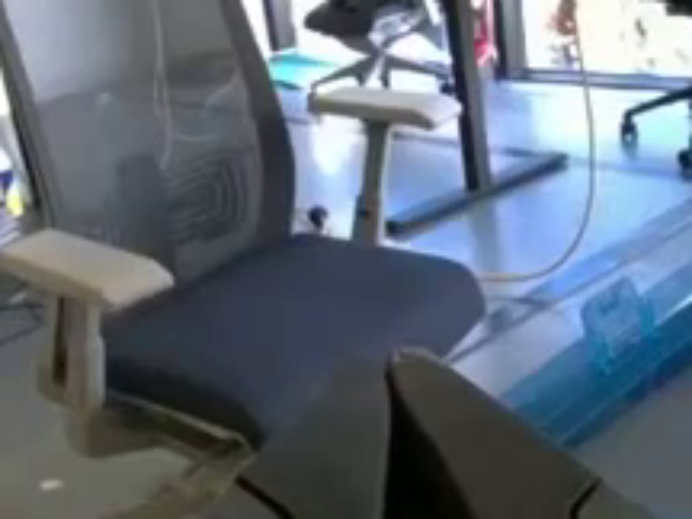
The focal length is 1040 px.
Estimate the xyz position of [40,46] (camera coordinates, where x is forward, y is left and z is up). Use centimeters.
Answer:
(127.4, 38.6, 26.8)

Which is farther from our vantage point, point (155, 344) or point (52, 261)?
point (155, 344)

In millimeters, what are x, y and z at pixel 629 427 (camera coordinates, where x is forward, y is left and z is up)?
(428, -114, -68)

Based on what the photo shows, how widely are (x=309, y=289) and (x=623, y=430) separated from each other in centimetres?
115.3

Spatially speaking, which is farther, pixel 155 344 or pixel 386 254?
pixel 386 254

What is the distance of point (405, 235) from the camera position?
134.20 inches

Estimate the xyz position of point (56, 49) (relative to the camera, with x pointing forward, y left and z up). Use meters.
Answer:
(1.290, 0.370, 0.267)

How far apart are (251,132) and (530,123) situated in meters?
2.478

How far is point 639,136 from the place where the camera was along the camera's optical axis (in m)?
3.866

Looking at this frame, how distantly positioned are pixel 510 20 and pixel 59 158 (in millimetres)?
2763

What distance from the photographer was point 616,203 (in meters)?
3.397

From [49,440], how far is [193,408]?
0.881 metres

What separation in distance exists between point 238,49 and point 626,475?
4.021ft

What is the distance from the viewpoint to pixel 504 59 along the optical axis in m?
3.848

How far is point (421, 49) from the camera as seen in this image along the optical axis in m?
3.694

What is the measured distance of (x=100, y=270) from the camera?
1.095 metres

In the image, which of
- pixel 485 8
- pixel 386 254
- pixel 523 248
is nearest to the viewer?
pixel 386 254

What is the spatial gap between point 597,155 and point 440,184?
596 mm

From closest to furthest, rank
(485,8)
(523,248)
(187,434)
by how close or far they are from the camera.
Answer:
(187,434)
(523,248)
(485,8)

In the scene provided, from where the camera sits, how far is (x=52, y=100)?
50.95 inches

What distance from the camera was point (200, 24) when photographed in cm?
146.5

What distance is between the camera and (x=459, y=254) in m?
3.177

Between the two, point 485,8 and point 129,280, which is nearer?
point 129,280
